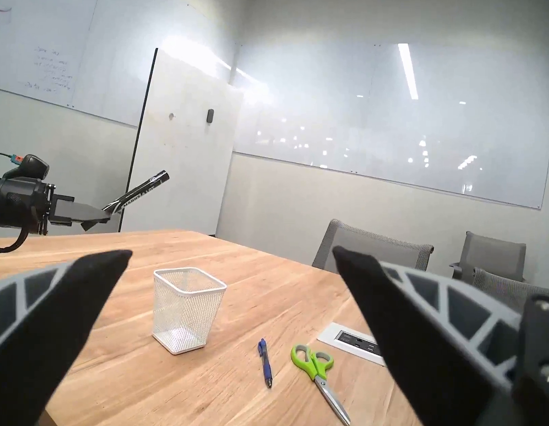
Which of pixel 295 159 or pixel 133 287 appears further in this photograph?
pixel 295 159

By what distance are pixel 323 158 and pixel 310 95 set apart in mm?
644

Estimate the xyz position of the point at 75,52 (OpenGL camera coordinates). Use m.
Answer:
(-1.317, 1.051, -1.882)

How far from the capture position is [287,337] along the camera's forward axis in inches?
26.65

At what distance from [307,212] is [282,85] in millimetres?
1312

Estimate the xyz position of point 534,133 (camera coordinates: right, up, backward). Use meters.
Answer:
(2.007, 0.556, -2.382)

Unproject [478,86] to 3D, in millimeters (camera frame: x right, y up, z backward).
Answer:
(1665, 977, -2545)

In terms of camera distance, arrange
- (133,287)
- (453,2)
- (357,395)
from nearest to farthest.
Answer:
1. (357,395)
2. (133,287)
3. (453,2)

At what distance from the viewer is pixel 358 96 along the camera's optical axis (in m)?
2.95

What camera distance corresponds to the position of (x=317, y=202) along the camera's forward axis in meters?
3.10

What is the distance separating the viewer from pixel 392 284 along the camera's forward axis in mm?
89

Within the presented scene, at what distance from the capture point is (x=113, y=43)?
212.2cm

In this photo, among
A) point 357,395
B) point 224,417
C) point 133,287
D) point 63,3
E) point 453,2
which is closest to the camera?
point 224,417

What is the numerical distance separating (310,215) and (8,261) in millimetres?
2665

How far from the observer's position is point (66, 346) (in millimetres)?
76

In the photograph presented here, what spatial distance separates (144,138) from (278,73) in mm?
1676

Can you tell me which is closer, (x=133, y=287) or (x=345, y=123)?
(x=133, y=287)

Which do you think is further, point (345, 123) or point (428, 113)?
point (345, 123)

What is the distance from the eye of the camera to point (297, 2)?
3187 millimetres

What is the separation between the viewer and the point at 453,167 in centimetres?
264.5

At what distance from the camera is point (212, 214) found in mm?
3269

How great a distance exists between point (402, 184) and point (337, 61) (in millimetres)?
1299

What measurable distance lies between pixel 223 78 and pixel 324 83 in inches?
43.35
